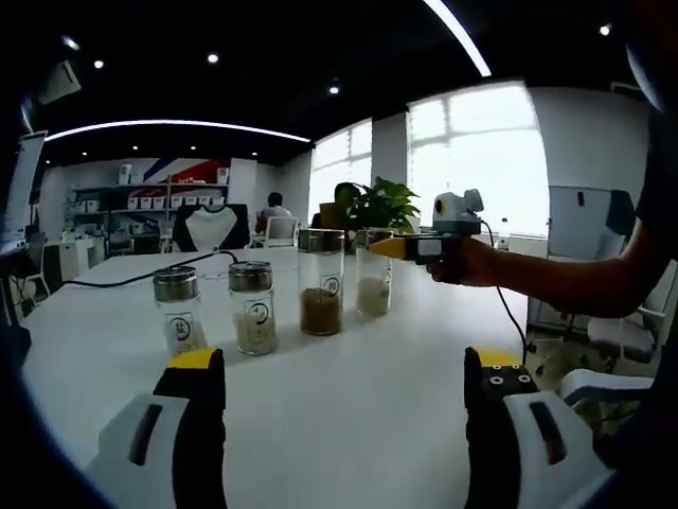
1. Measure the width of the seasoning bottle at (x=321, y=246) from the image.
4.9 centimetres or so.
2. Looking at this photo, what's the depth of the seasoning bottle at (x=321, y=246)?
That's 23.6 centimetres.
